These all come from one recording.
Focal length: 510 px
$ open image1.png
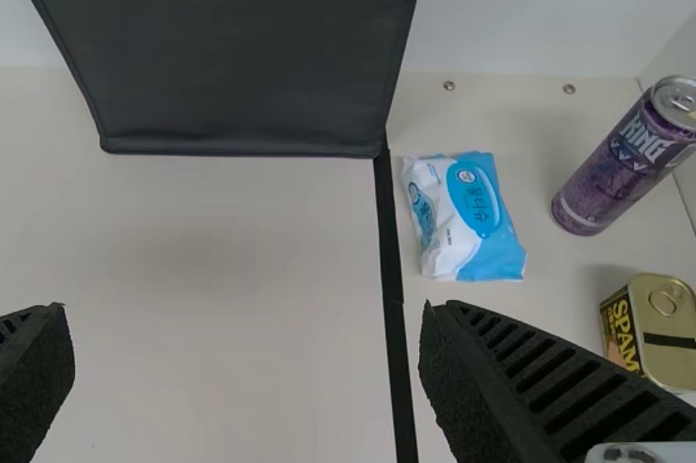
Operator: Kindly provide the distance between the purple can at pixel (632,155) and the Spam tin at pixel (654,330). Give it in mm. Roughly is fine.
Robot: 144 millimetres
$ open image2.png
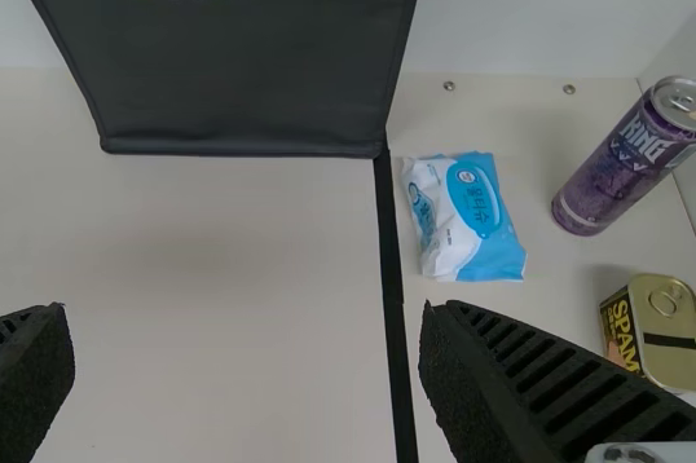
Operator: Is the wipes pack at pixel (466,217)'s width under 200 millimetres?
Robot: yes
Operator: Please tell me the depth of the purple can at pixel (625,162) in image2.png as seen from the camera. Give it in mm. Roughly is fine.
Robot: The camera is 412 millimetres from the purple can at pixel (625,162) in image2.png.
